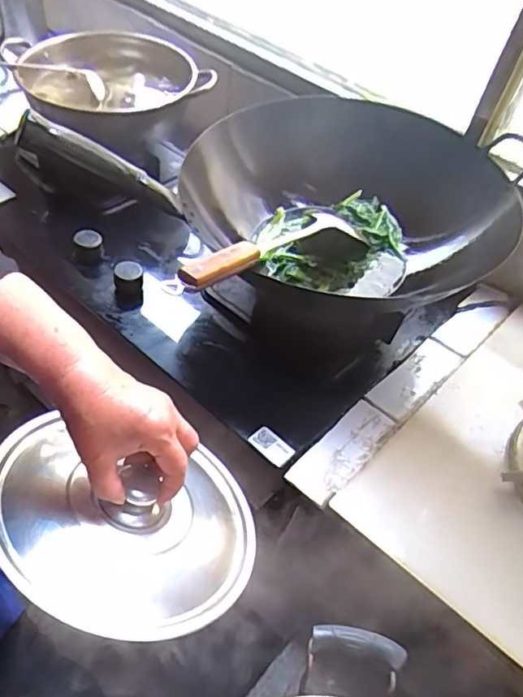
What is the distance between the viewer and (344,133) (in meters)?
0.674

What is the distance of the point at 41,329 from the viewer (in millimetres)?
368

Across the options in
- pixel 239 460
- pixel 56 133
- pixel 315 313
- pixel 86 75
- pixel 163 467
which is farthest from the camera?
pixel 86 75

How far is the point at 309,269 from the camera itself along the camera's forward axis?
65.3 cm

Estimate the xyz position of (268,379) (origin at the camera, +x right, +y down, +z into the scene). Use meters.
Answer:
(0.005, 0.042, 0.637)

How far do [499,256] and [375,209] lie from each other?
188 mm

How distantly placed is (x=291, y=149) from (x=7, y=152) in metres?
0.457

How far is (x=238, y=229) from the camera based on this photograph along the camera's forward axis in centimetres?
64.9

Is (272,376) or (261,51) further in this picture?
(261,51)

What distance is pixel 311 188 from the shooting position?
669 millimetres

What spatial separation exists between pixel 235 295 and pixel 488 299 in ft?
1.077

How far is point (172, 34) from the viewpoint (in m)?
0.811

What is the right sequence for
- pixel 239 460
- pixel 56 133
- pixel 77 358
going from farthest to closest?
pixel 239 460, pixel 56 133, pixel 77 358

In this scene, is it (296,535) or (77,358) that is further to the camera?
(296,535)

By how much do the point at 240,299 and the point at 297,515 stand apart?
0.290 meters

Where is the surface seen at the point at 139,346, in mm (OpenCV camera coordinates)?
(-158, 1, 656)

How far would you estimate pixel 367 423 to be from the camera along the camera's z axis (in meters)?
0.597

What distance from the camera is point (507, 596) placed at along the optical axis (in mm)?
459

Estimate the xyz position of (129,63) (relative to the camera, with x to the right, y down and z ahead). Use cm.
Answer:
(-19.4, -39.1, 80.4)

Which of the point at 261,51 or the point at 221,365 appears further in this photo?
the point at 261,51

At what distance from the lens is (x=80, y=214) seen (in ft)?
2.545

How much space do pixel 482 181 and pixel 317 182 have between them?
0.582 ft

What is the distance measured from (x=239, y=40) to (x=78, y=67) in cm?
21.9
